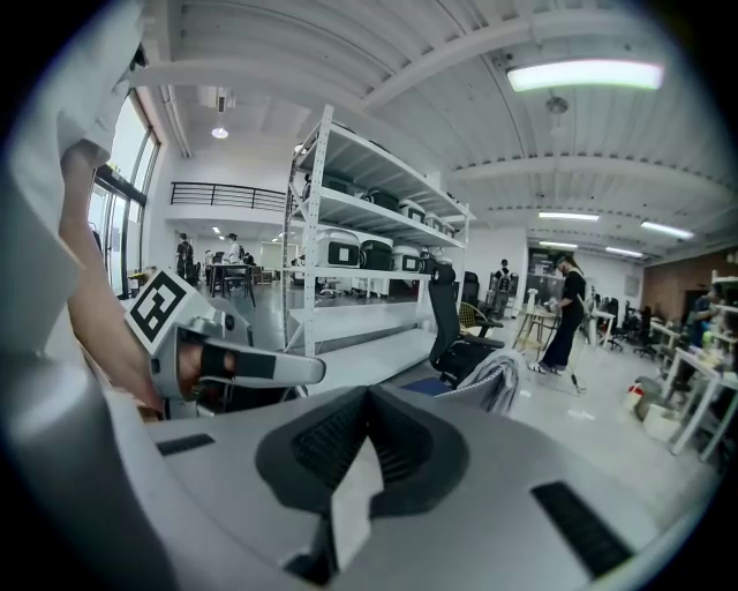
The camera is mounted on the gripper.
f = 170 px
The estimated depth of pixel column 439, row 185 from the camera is 222.9 centimeters.
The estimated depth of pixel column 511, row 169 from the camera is 179.9 centimeters.
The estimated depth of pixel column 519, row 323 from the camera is 370.5 centimeters.
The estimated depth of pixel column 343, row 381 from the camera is 126.1 centimeters.
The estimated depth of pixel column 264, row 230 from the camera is 574.6 centimeters.
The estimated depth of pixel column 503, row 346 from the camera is 82.2 centimeters.
